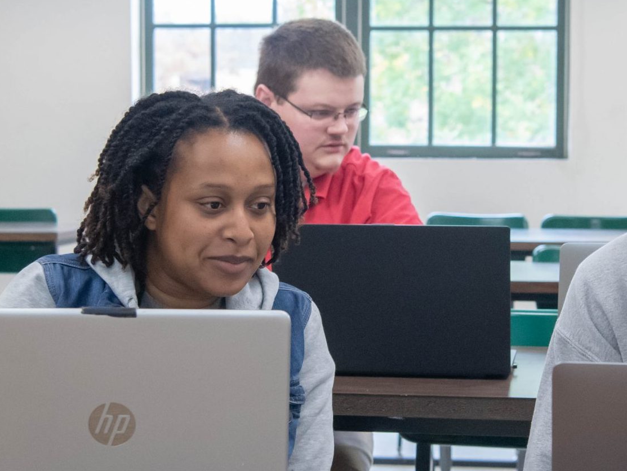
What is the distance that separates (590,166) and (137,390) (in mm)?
4577

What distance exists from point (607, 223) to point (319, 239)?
2.61 metres

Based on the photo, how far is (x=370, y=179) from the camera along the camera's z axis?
8.25 feet

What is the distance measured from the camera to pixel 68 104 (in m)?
5.73

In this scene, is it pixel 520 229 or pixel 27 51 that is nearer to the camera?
pixel 520 229

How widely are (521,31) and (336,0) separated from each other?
903 millimetres

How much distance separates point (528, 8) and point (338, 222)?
322 cm

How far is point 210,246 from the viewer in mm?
1393

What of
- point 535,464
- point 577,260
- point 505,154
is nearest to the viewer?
point 535,464

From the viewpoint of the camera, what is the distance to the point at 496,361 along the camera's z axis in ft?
5.81

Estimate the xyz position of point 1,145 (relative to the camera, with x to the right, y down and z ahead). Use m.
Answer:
(-1.51, -0.43, 5.80)

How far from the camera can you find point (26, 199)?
5.76m

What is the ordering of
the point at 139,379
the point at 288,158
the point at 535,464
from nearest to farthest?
the point at 139,379
the point at 535,464
the point at 288,158

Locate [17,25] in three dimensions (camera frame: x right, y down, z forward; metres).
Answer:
(-1.42, -1.02, 5.76)

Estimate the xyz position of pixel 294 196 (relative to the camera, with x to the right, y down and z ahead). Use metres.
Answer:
(-0.02, -0.05, 1.57)

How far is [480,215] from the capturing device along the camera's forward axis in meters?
4.85

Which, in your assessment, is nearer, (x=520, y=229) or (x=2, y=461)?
(x=2, y=461)

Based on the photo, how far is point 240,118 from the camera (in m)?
1.47

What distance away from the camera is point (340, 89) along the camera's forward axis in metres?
2.34

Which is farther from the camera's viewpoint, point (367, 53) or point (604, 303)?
point (367, 53)

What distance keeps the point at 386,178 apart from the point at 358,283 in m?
0.81

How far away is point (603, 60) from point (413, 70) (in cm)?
90

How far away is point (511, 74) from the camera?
5.44 meters
